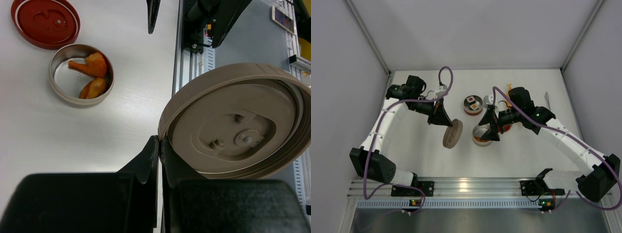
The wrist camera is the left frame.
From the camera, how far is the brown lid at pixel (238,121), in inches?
5.8 in
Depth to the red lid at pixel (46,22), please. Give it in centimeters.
37.5 cm
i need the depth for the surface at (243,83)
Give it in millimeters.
123 mm
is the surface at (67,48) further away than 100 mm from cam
yes
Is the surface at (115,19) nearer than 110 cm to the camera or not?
yes
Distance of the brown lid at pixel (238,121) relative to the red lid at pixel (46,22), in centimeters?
41.3 cm
